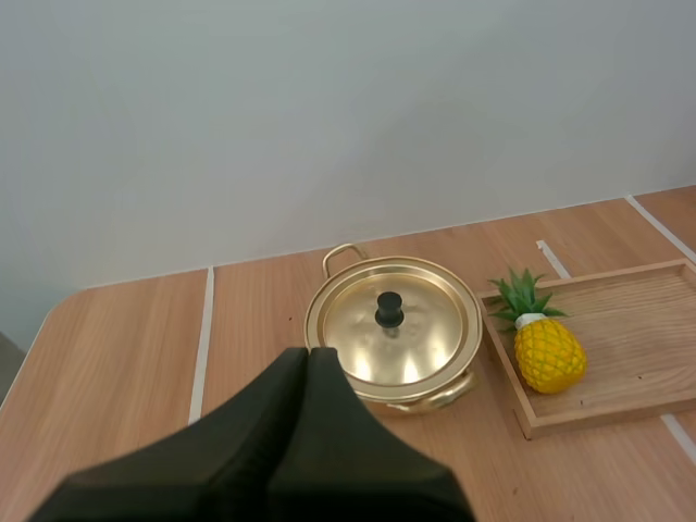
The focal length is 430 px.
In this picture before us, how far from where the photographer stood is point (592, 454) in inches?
14.55

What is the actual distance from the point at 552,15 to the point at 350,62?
21.4 cm

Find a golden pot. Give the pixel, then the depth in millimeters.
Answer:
[394, 332], 391 millimeters

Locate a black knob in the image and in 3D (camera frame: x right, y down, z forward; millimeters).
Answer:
[388, 310], at (30, 46, 382)

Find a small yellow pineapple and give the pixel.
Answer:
(546, 350)

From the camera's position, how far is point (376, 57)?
1.417ft

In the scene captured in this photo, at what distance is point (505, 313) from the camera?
1.407 ft

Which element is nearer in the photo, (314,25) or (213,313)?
(314,25)

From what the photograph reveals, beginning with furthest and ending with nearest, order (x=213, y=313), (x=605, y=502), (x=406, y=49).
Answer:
(x=213, y=313) → (x=406, y=49) → (x=605, y=502)

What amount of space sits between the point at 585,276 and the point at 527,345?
154 millimetres

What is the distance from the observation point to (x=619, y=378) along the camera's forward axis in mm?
409

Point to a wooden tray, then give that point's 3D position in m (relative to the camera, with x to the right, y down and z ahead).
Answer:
(636, 327), at (0.301, 0.073, 0.448)

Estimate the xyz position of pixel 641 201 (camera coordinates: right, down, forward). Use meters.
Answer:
(0.414, -0.085, 0.607)

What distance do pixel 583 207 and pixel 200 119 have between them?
528mm

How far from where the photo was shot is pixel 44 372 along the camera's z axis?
487mm

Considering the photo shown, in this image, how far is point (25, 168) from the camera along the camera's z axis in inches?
17.95

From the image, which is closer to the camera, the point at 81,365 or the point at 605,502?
the point at 605,502

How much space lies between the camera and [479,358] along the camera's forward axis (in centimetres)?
45.1

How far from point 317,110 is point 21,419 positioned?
1.503 feet

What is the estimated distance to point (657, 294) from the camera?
47.6cm

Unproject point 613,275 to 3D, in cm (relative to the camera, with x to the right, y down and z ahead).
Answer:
(29.8, 1.8, 48.4)
